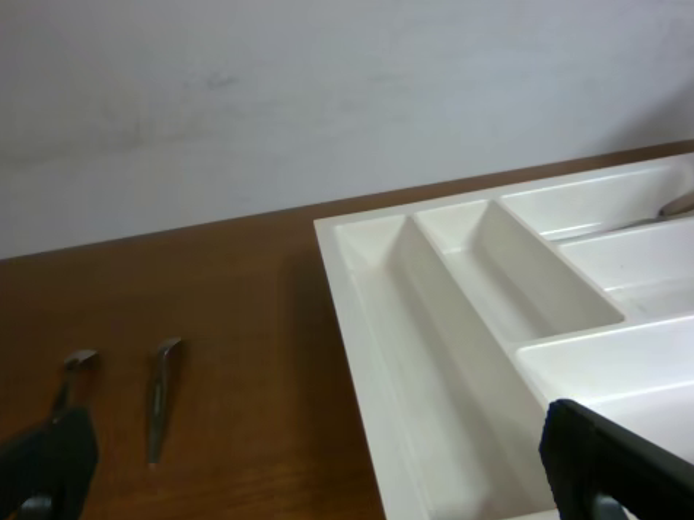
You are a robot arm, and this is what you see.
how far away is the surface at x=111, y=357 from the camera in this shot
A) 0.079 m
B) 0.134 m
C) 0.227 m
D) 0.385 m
D)
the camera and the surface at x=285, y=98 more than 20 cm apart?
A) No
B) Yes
B)
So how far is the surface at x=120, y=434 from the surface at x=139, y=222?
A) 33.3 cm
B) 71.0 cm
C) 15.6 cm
A)
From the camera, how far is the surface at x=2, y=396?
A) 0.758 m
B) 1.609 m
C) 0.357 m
C)
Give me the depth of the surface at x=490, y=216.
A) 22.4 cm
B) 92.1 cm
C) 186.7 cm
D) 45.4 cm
D)
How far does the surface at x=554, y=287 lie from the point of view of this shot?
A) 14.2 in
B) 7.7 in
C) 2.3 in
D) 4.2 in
A)
